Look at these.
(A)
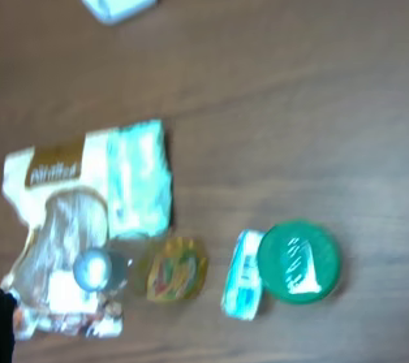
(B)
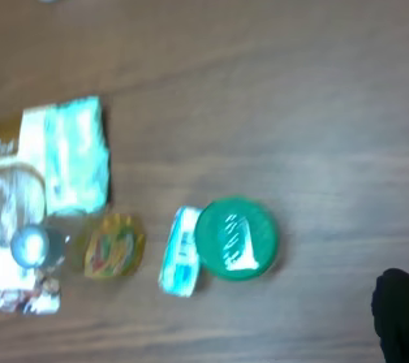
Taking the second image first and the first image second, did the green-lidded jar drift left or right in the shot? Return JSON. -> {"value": "right"}
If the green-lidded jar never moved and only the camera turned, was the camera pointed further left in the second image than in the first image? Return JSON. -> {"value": "no"}
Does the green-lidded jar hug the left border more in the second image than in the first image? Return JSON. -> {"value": "yes"}
